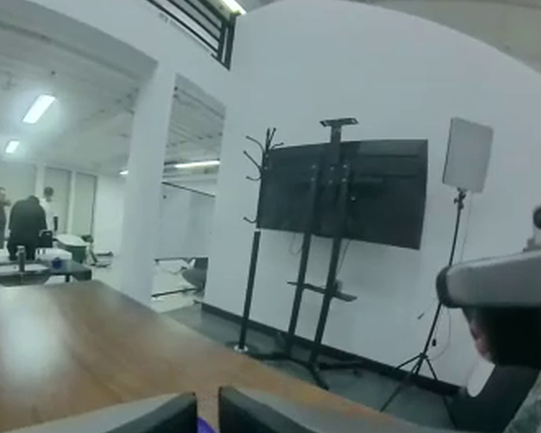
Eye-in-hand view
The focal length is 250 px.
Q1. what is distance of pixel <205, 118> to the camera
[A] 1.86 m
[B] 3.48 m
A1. B

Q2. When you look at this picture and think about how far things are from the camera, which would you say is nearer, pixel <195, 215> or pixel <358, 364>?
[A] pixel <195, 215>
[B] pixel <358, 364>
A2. B

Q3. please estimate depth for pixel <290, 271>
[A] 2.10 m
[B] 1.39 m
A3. A

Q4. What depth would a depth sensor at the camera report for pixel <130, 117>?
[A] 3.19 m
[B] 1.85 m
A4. A

